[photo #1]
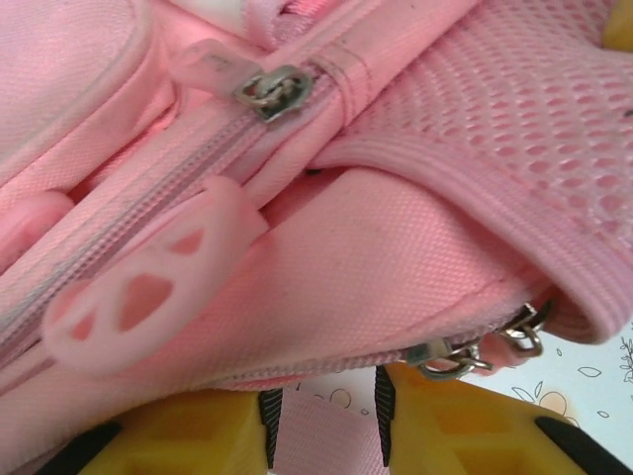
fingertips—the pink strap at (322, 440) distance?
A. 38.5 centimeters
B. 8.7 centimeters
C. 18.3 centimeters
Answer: B
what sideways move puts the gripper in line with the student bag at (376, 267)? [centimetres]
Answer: 0.7 centimeters to the right
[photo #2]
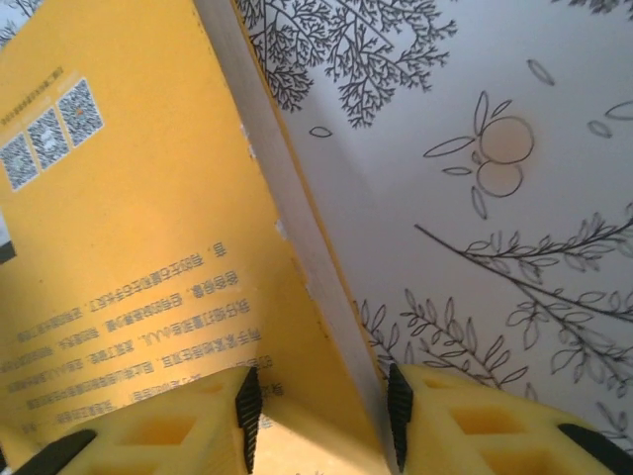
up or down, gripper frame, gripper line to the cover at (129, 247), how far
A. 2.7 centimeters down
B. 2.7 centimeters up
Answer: B
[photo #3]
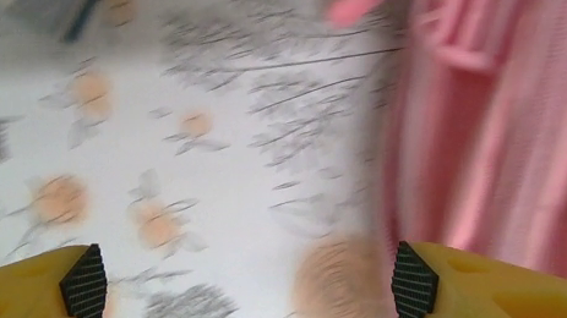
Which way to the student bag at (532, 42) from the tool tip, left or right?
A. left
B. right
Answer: B
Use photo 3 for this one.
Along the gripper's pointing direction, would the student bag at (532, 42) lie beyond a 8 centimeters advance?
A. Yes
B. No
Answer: B
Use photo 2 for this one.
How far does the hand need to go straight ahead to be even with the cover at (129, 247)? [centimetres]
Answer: 2.0 centimeters
